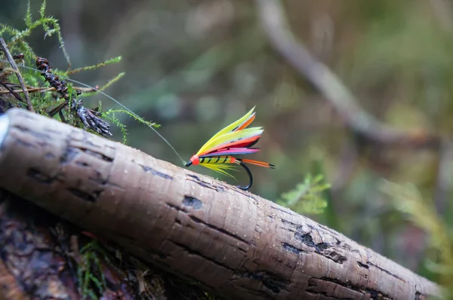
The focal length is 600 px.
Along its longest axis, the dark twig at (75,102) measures thirty-one millimetres.
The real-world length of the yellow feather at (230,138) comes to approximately twenty-two millimetres.
